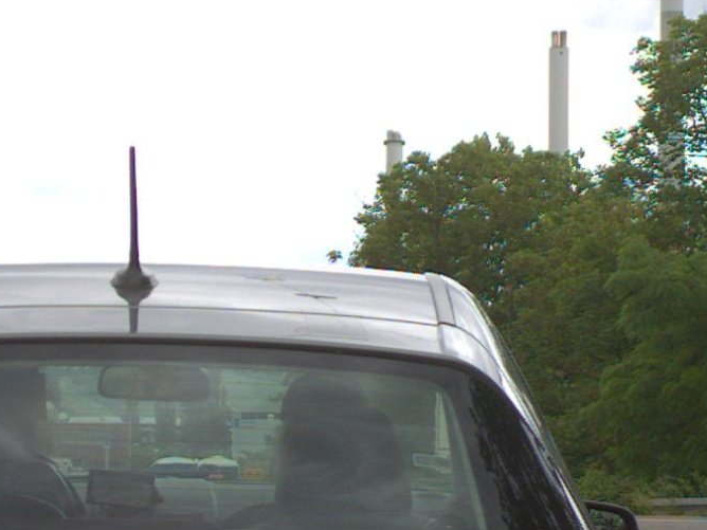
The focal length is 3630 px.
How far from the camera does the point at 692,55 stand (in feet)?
251

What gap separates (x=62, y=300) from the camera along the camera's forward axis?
225 inches

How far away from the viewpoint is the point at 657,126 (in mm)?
75919

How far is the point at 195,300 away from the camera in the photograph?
5.72 meters

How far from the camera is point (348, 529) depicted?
6.11 m

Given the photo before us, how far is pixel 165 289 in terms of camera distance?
19.1 feet

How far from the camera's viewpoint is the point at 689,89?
73.6m

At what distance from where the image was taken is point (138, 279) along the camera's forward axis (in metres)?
6.07

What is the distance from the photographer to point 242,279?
20.0 ft
